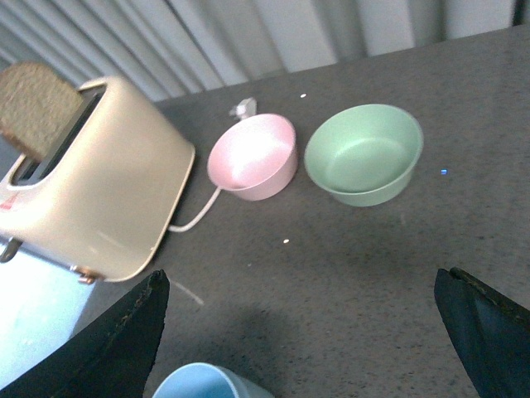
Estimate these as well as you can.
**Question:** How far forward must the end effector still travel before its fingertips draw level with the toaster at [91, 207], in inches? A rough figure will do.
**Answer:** 9 inches

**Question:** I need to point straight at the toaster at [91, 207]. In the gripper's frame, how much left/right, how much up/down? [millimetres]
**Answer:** left 195 millimetres, down 111 millimetres

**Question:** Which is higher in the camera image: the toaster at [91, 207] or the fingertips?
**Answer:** the toaster at [91, 207]

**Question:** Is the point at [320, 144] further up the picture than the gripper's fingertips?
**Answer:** yes

